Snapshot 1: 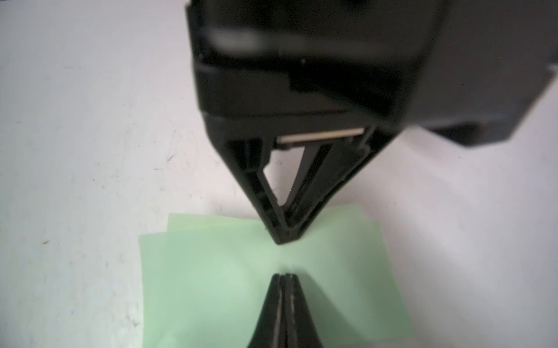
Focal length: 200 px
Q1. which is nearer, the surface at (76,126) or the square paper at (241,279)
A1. The square paper at (241,279)

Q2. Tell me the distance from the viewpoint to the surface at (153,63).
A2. 18.3 cm

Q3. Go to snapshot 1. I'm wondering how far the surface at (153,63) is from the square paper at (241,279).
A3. 19.7 cm

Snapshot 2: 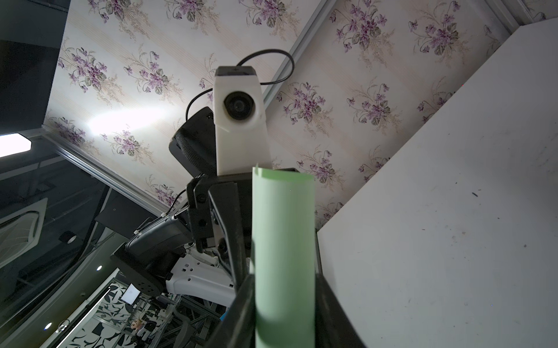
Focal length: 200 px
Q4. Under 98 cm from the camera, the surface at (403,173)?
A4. Yes

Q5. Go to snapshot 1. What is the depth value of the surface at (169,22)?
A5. 22.6 cm

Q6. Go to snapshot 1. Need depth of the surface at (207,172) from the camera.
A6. 12.6 cm

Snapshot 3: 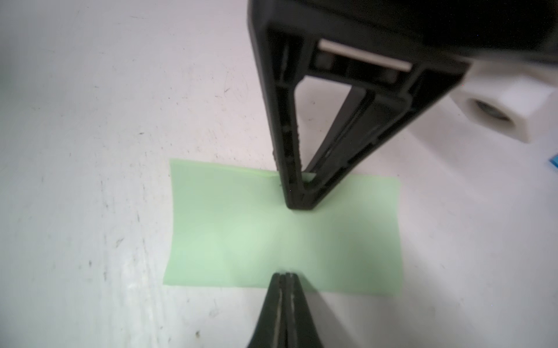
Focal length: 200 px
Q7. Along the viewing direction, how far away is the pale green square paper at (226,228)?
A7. 10.2 cm

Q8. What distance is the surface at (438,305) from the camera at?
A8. 9.6 cm

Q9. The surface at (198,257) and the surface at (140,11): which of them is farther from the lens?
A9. The surface at (140,11)

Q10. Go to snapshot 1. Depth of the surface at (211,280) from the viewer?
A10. 9.6 cm

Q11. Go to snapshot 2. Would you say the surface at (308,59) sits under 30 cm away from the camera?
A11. No

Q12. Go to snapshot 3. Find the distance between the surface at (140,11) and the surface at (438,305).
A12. 31.9 cm

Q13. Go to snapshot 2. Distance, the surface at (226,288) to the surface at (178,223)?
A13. 15.6 cm

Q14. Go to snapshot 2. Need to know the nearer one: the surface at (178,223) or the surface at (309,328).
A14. The surface at (309,328)

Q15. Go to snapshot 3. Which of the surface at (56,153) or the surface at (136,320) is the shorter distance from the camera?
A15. The surface at (136,320)

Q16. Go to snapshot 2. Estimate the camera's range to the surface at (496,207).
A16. 28.6 cm

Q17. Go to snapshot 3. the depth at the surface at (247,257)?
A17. 9.9 cm

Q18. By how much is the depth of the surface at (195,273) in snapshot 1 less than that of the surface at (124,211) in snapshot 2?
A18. 66.5 cm

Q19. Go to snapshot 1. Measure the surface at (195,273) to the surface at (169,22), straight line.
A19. 26.0 cm

